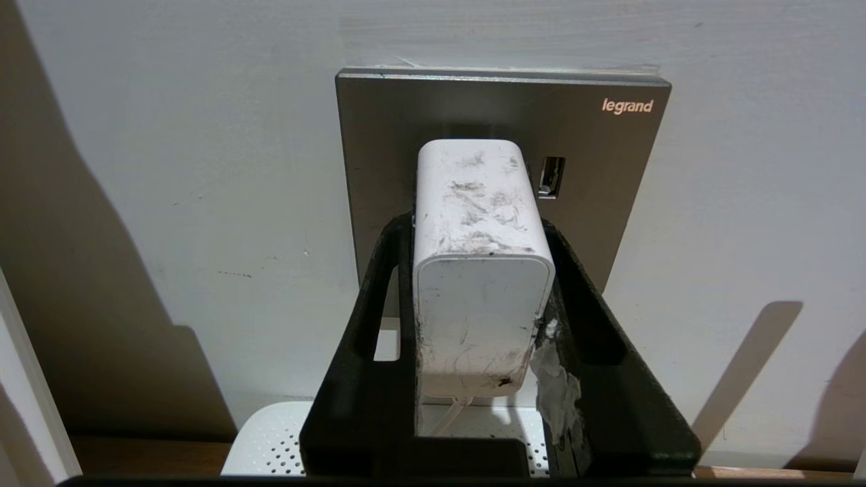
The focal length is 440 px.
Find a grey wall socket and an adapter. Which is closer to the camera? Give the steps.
Grey wall socket: pixel (609, 155), depth ≈ 12.9 cm
Adapter: pixel (480, 270), depth ≈ 9.2 cm
Depths: 9.2 < 12.9
Closer to the camera: adapter
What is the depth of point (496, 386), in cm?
11.7
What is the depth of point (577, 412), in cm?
7.5
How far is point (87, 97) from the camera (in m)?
0.14
